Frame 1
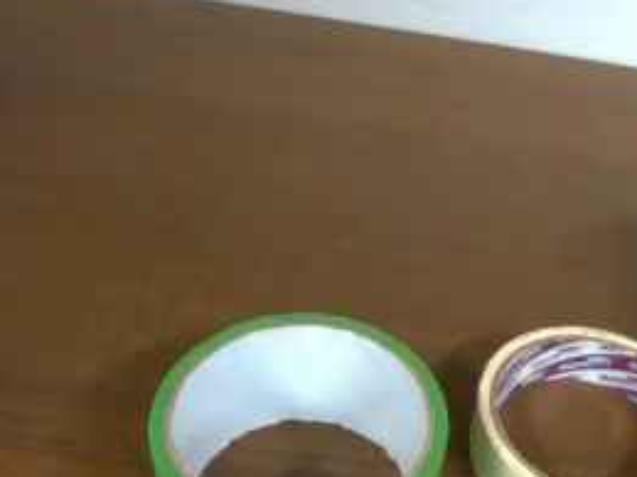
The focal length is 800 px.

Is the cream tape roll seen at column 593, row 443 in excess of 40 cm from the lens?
no
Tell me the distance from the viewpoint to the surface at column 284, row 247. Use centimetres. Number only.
39.4
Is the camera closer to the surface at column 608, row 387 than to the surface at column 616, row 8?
yes
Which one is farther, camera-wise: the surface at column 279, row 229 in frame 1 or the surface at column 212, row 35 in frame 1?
surface at column 212, row 35 in frame 1
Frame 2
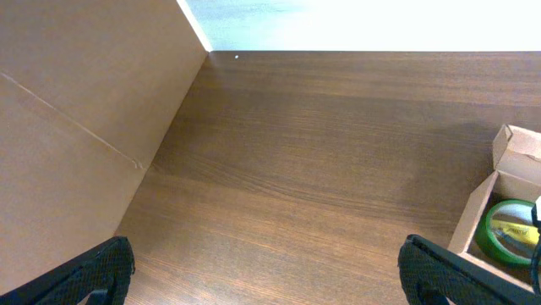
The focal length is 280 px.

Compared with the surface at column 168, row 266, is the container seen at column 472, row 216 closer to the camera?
yes
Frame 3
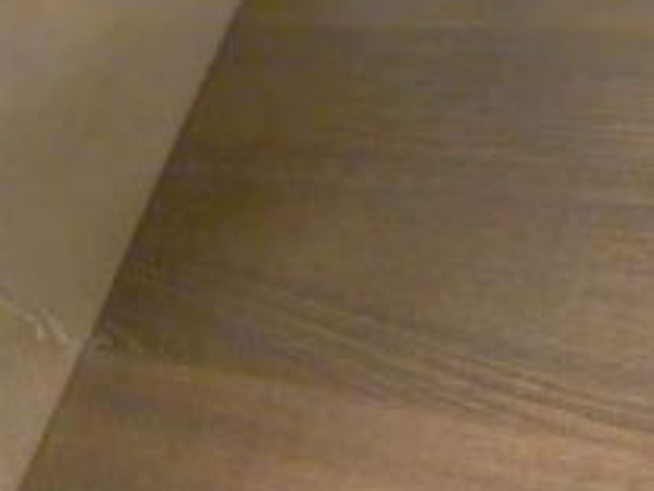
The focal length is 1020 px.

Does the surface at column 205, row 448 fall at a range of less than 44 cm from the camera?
no
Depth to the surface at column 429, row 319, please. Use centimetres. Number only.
61.7
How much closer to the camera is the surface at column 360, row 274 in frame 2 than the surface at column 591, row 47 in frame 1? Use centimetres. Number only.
12.7
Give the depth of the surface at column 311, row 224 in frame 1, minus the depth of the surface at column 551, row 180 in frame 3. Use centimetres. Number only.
-21.5
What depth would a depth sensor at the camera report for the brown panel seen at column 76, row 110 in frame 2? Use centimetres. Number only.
51.8
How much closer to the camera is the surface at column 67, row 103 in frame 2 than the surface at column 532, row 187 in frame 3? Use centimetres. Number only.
12.9
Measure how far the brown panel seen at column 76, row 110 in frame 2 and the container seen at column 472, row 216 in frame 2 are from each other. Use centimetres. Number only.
69.7
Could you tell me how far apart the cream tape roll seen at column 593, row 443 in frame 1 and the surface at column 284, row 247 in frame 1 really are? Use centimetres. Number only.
17.3
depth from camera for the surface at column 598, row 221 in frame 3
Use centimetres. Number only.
59.4
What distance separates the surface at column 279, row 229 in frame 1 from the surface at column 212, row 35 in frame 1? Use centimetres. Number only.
23.0
